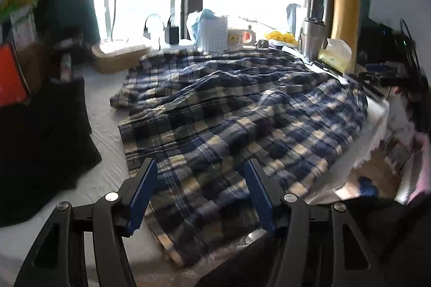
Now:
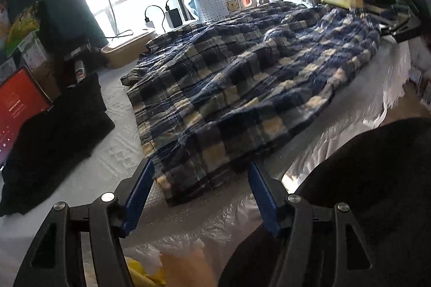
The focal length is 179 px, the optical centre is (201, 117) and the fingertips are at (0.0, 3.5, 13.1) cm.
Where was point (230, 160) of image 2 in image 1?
[224, 236]
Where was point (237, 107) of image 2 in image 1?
[232, 184]
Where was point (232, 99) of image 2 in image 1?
[226, 169]
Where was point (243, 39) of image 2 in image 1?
[241, 93]
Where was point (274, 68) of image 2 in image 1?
[267, 140]
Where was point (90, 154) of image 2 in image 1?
[74, 184]
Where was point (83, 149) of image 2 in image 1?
[67, 175]
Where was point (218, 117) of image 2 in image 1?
[215, 191]
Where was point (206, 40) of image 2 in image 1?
[208, 90]
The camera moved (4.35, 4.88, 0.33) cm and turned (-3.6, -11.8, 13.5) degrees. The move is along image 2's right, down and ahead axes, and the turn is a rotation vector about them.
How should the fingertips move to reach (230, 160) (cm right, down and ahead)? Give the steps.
Match in image 1: (224, 236)
Lens distortion: too large to triangulate
Depth by eye ~ 11.2 cm
Right of the camera = (x - centre x) * depth / focal length = (230 - 201) * 11.2 / 179 = 1.8 cm
Down from the camera = (y - centre y) * depth / focal length = (160 - 117) * 11.2 / 179 = 2.7 cm
From the fingertips = (right, down, depth) - fingertips = (1.8, 2.7, 11.2) - (0.0, 3.5, 13.1) = (1.8, -0.8, -1.9) cm
Between the fingers? maybe
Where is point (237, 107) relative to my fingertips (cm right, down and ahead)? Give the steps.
Match in image 1: (232, 184)
Lens distortion: small
Corrected for the turn = (232, 184) rotated by (3.6, 11.8, -13.5) degrees = (285, 162)
Parallax in y = 162 - 107 = 55 px
Pixels from centre = 162 - 117 = 45 px
Depth = (focal length * move down - pixels from centre * move ahead) / parallax = (179 * 4.88 - 45 * 0.33) / 55 = (873.52 - 14.85) / 55 = 858.67 / 55 = 15.6 cm
Right of the camera = (x - centre x) * depth / focal length = (237 - 201) * 15.6 / 179 = 3.1 cm
Down from the camera = (y - centre y) * depth / focal length = (107 - 117) * 15.6 / 179 = -0.9 cm
From the fingertips = (right, down, depth) - fingertips = (3.1, -0.9, 15.6) - (0.0, 3.5, 13.1) = (3.1, -4.4, 2.5) cm
Between the fingers? no
